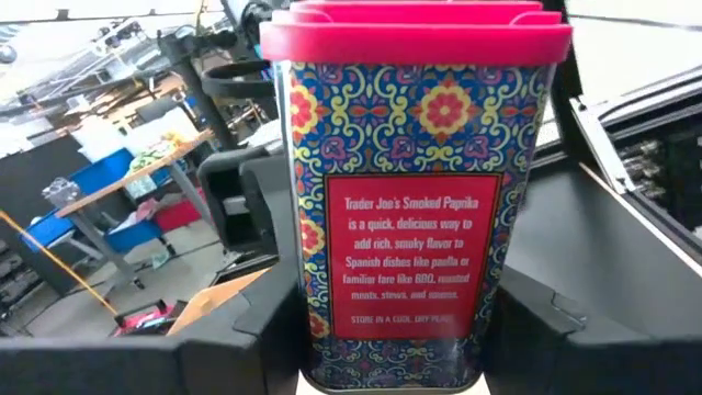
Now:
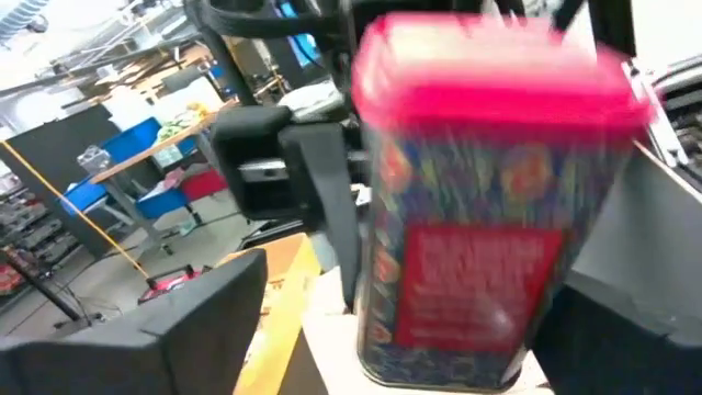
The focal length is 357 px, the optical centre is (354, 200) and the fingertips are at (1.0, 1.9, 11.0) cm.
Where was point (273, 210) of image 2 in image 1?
[251, 242]
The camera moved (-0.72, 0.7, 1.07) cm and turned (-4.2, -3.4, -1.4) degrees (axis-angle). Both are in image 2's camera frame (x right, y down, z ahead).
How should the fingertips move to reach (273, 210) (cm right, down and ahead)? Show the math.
Match in image 1: (251, 242)
Lens distortion: small
Without the rotation = (251, 242) rotated by (4.2, 3.4, 1.4) degrees = (273, 213)
Parallax in y = 213 - 210 = 3 px, too small to triangulate
Depth by eye ≈ 19.3 cm
Right of the camera = (x - centre x) × depth / focal length = (273 - 354) × 19.3 / 357 = -4.4 cm
Down from the camera = (y - centre y) × depth / focal length = (210 - 200) × 19.3 / 357 = 0.5 cm
From the fingertips = (right, down, depth) - fingertips = (-4.4, 0.5, 19.3) - (1.0, 1.9, 11.0) = (-5.4, -1.4, 8.3) cm
Would the fingertips close on that exact spot? no
